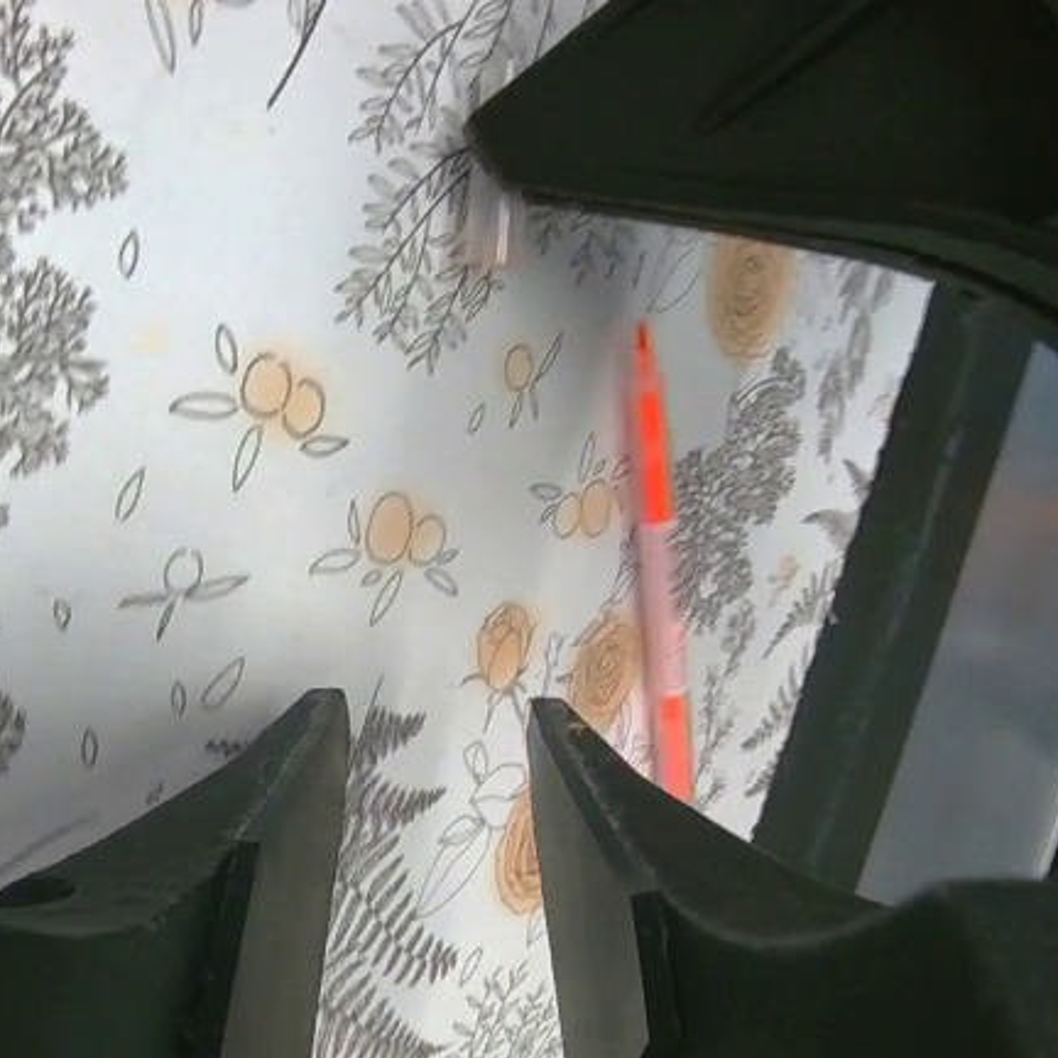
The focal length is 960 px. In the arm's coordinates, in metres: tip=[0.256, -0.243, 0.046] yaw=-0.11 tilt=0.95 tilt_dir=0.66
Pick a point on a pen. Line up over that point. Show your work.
Pen: at (650, 429)
Going straight down, the gripper lands at: (317, 665)
Offset right in the image ≈ 0.095 m
Offset up in the image ≈ 0.035 m
Image right, in the arm's axes = (cos(yaw), sin(yaw)) = (cos(-0.11), sin(-0.11)) = (0.994, -0.110)
Image up, in the arm's axes = (-sin(yaw), cos(yaw)) = (0.110, 0.994)
Move = offset right × image right + offset up × image up = 0.095 × (0.994, -0.110) + 0.035 × (0.110, 0.994) = (0.098, 0.024) m
New position = tip + move = (0.256, -0.243) + (0.098, 0.024) = (0.354, -0.219) m
Distance to move = √(0.098² + 0.024²) = 0.101 m
Lined up to begin with (within 0.02 m)? 0.101 ≥ 0.02, so no
